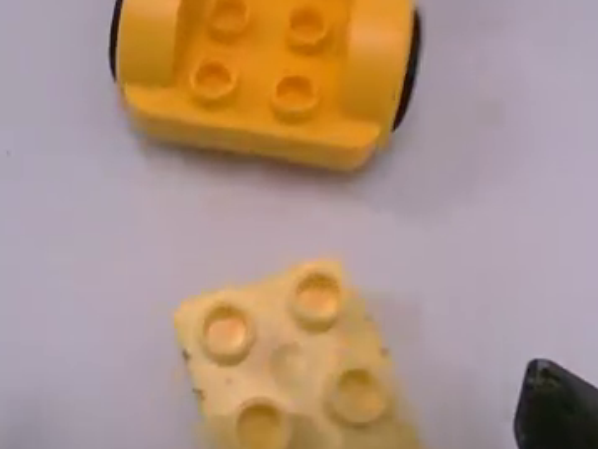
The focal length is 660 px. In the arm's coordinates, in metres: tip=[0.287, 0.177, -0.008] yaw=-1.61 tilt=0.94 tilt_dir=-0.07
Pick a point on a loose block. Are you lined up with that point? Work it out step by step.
Loose block: pixel (310, 396)
Going straight down, the gripper lands at: (240, 407)
Offset right in the image ~ 0.012 m
Offset up in the image ~ 0.001 m
Image right, in the arm's axes = (cos(yaw), sin(yaw)) = (cos(-1.61), sin(-1.61)) = (-0.039, -0.999)
Image up, in the arm's axes = (-sin(yaw), cos(yaw)) = (0.999, -0.039)
Move = offset right * image right + offset up * image up = 0.012 * (-0.039, -0.999) + 0.001 * (0.999, -0.039) = (0.001, -0.012) m
New position = tip + move = (0.287, 0.177) + (0.001, -0.012) = (0.288, 0.165) m
Distance to move = sqrt(0.001**2 + (-0.012)**2) = 0.012 m
Lined up (within 0.02 m)? 0.012 < 0.02, so yes
